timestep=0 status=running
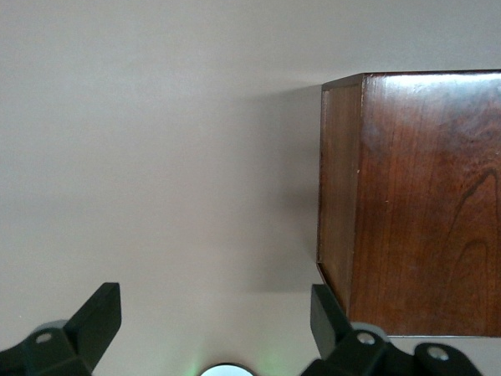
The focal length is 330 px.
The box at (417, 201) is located 0.33 meters from the end effector's fingertips.
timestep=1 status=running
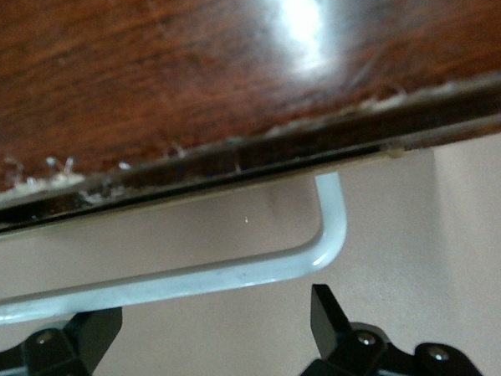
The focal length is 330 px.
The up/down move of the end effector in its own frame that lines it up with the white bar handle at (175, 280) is 0.03 meters up.
